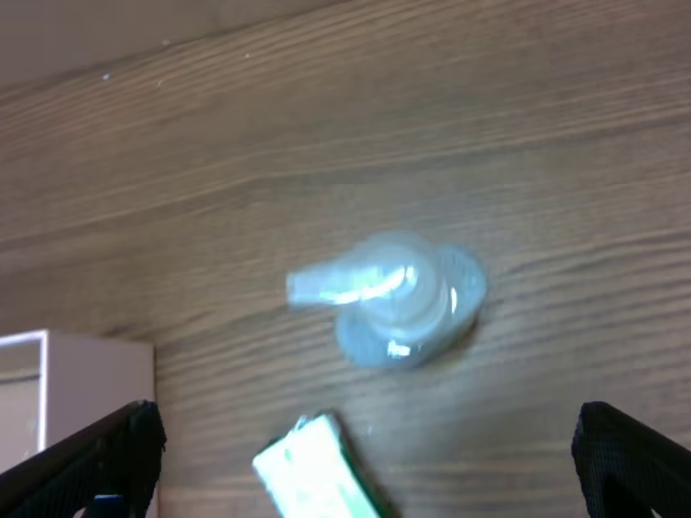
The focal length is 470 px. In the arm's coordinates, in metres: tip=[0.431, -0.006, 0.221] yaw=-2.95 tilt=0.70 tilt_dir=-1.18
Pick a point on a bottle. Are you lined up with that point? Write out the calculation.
Bottle: pixel (405, 285)
Where the gripper would land, going straight down: (418, 393)
Error right in the picture: about 0.004 m
Error up in the picture: about 0.042 m
Picture right, in the arm's axes = (cos(yaw), sin(yaw)) = (cos(-2.95), sin(-2.95)) = (-0.982, -0.190)
Picture up, in the arm's axes = (-sin(yaw), cos(yaw)) = (0.190, -0.982)
Move = error right * picture right + error up * picture up = 0.004 * (-0.982, -0.190) + 0.042 * (0.190, -0.982) = (0.004, -0.042) m
Target = tip + move = (0.431, -0.006) + (0.004, -0.042) = (0.435, -0.048) m
Length of the move = sqrt(0.004^2 + (-0.042)^2) = 0.042 m
Lined up (within 0.02 m)? 0.042 >= 0.02, so no
